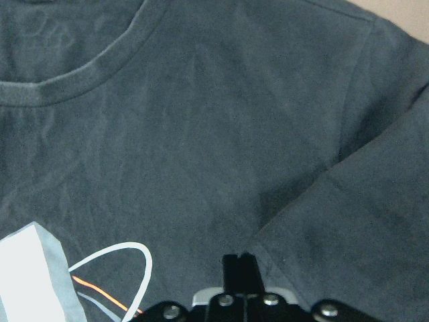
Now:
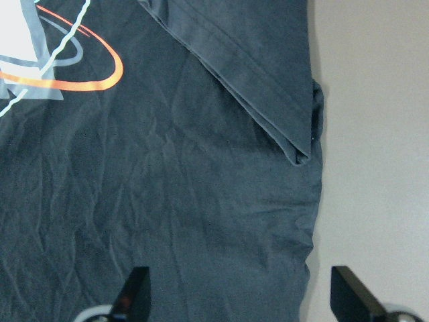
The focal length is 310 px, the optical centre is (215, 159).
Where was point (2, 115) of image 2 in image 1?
out of view
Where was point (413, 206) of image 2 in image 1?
out of view
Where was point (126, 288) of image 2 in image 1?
on the gripper
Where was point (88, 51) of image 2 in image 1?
out of view
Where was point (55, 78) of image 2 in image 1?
out of view
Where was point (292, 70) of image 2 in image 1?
out of view
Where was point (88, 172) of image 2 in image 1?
out of view
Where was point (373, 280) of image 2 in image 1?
out of view
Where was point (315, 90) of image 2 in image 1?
out of view
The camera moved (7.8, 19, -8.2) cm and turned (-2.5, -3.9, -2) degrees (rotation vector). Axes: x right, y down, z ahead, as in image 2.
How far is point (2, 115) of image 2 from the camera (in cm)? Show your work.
In image 1: out of view, so can't triangulate
Estimated depth ≈ 27.2 cm
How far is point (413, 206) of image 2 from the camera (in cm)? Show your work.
In image 1: out of view, so can't triangulate
Estimated depth ≈ 22.4 cm
